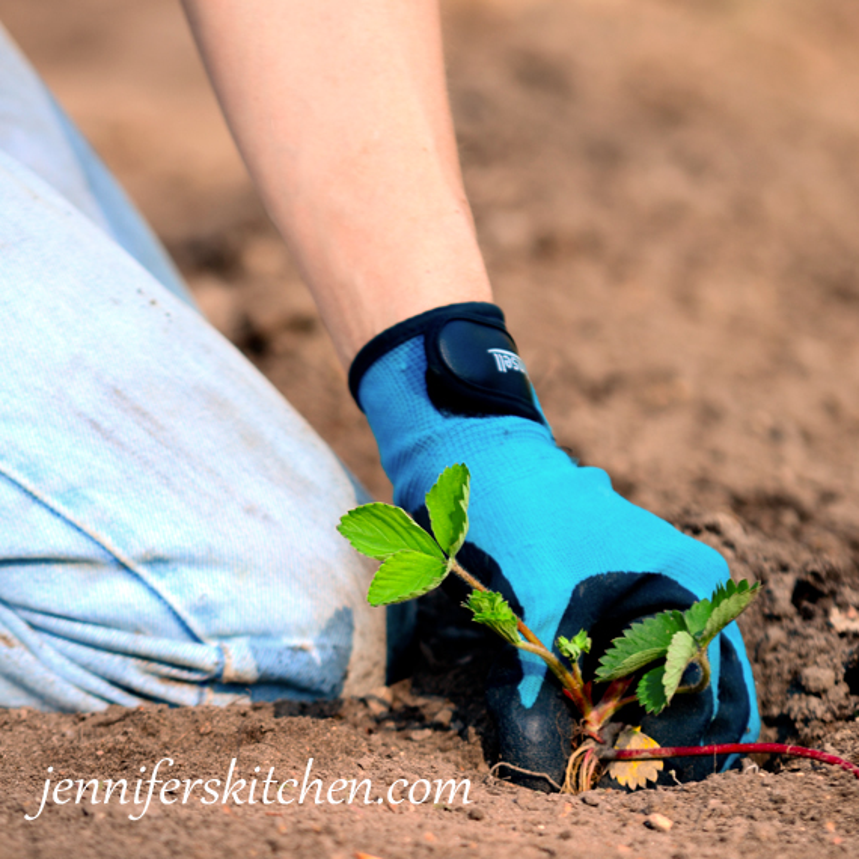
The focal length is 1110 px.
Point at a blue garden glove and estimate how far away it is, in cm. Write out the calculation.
Location: (540, 529)
Edges: (395, 326), (712, 769)
Apparent span = √((712 - 395)² + (769 - 326)²) = 545 px
Real span ≈ 20.2 cm
Distance from the camera = focal length · real span / apparent span = 1110 · 20.2 / 545 = 41.1 cm
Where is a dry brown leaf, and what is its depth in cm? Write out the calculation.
Location: (635, 767)
Edges: (635, 728), (635, 788)
Apparent span = 788 - 728 = 60 px
Real span ≈ 2.0 cm
Distance from the camera = focal length · real span / apparent span = 1110 · 2.0 / 60 = 37.0 cm
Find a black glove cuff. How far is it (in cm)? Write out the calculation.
Location: (460, 360)
Edges: (376, 336), (529, 383)
Apparent span = √((529 - 376)² + (383 - 336)²) = 160 px
Real span ≈ 6.2 cm
Distance from the camera = focal length · real span / apparent span = 1110 · 6.2 / 160 = 43.0 cm
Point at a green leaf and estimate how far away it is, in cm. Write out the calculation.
Location: (386, 532)
Edges: (341, 520), (443, 553)
Apparent span = √((443 - 341)² + (553 - 520)²) = 107 px
Real span ≈ 3.4 cm
Distance from the camera = focal length · real span / apparent span = 1110 · 3.4 / 107 = 35.3 cm
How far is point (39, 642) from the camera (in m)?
0.412
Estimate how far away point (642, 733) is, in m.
0.381
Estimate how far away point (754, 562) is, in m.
0.474
